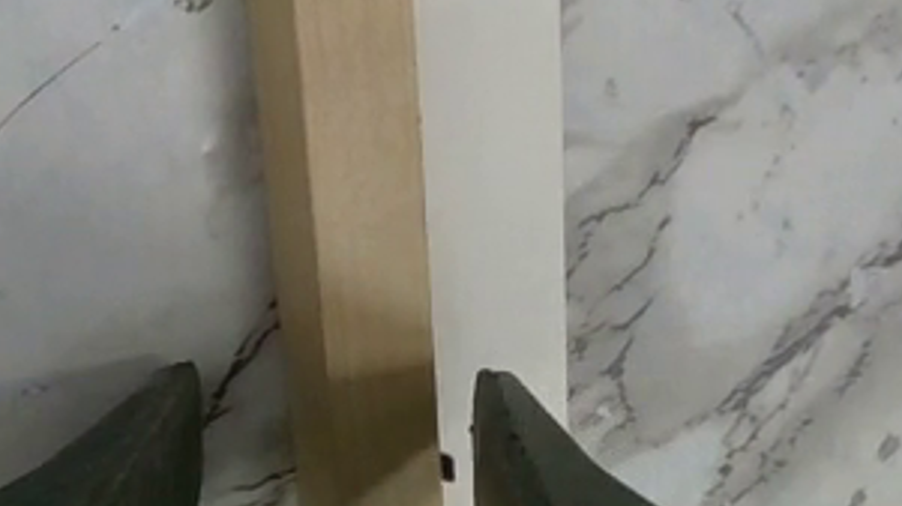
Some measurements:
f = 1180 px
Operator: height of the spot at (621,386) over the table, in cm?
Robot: Its height is 0.0 centimetres.
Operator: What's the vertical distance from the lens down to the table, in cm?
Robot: It's 13.7 centimetres up.
